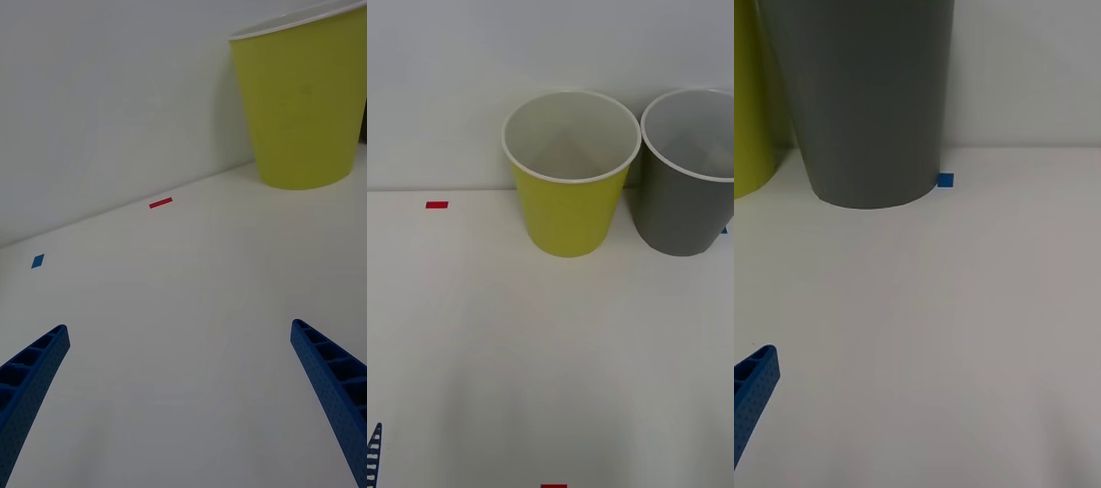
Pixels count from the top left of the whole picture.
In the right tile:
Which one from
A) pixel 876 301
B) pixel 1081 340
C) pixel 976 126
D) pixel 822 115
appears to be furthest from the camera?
pixel 976 126

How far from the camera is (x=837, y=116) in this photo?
0.42 meters

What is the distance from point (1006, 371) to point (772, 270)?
22.0 cm

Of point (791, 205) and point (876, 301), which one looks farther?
point (791, 205)

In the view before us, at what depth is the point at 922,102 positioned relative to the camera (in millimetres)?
432

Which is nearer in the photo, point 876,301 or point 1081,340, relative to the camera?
point 1081,340

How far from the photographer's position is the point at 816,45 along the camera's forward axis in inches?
14.80

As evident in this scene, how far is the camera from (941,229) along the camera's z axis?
1.455 feet

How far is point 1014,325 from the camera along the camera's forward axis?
0.33 meters

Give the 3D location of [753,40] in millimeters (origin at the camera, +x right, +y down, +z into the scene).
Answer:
(-172, -215, 460)

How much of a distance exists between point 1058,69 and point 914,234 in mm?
309

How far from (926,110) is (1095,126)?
11.12 inches

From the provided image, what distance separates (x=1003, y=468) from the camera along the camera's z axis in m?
0.24

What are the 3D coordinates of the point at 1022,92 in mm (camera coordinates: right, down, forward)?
(139, -202, 574)

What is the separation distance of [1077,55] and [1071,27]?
0.118 ft

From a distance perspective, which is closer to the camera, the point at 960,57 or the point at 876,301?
the point at 876,301

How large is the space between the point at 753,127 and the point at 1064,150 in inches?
15.78

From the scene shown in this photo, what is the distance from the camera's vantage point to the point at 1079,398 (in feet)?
0.90

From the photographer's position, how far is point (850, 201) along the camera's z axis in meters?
0.48

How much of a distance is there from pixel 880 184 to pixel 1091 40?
1.072 ft

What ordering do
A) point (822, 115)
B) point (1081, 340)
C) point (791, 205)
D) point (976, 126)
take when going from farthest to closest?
point (976, 126) → point (791, 205) → point (822, 115) → point (1081, 340)

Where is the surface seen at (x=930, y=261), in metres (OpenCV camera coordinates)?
(0.011, 0.016, 0.398)

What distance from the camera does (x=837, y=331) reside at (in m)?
0.33
